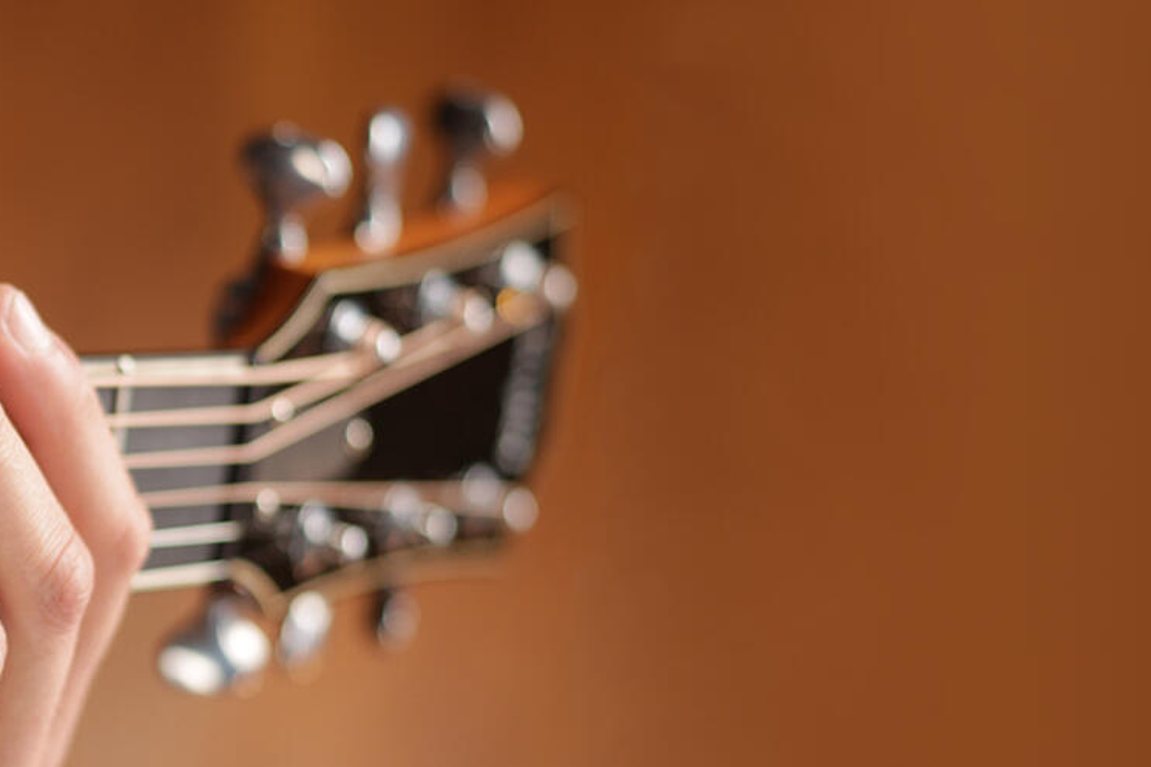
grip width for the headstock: 7.4 centimeters
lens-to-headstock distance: 43.6 centimeters
